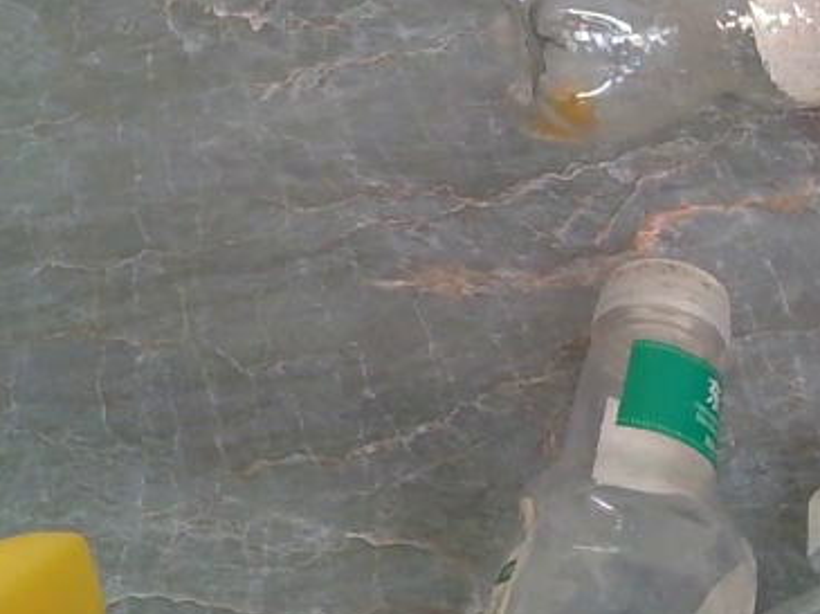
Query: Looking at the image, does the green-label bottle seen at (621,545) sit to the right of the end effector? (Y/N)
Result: Y.
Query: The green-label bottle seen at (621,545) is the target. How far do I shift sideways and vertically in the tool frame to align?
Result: The gripper should go 19mm right and 71mm down.
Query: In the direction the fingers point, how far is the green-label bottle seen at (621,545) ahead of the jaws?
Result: The green-label bottle seen at (621,545): 78mm.
